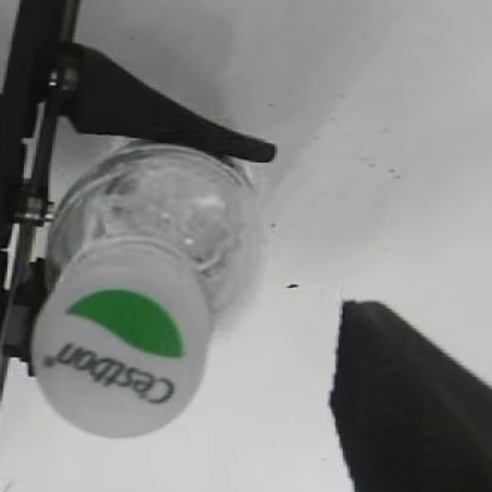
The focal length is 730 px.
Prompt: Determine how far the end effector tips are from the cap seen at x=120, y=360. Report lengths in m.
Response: 0.005

